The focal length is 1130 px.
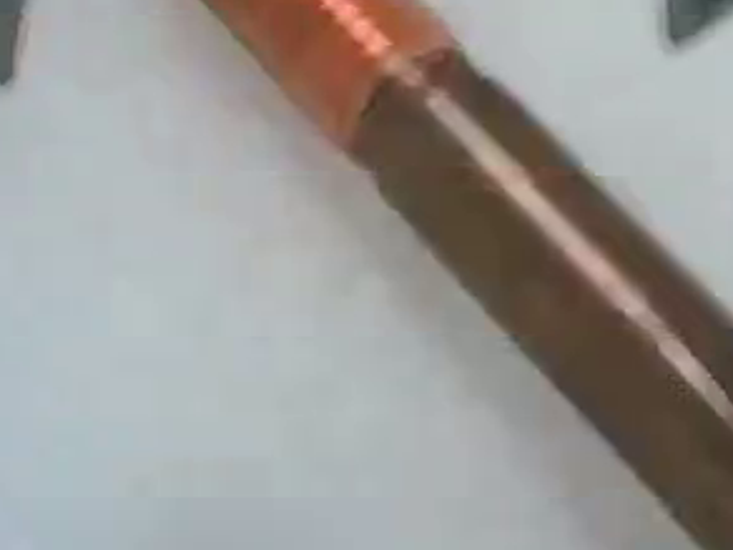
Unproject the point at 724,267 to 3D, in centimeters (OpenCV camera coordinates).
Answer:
(5.3, -0.1, 17.6)

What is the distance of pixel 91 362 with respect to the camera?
17.7 cm

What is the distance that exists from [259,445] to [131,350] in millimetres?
27

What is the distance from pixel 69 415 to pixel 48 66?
5.8 centimetres

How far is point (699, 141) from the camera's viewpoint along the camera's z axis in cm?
16.7

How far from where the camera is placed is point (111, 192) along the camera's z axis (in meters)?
0.165

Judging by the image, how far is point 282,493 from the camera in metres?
0.190

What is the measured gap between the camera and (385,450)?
0.187 metres

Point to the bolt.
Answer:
(576, 307)

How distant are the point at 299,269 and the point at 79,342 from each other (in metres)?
0.037

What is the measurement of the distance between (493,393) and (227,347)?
4.3 centimetres

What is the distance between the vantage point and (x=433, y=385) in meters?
0.182

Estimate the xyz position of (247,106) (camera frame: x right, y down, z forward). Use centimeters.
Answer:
(-1.7, -2.4, 16.1)

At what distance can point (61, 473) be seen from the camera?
186mm

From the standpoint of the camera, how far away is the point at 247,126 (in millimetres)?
162
